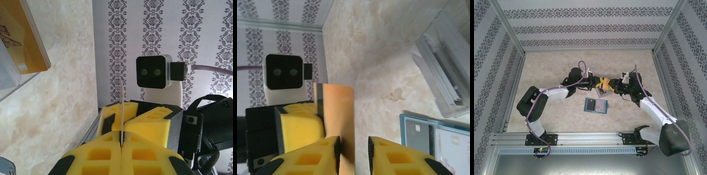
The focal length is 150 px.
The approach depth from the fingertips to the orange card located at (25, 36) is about 0.092m.
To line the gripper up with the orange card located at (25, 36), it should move 0.101m to the left and 0.048m up.
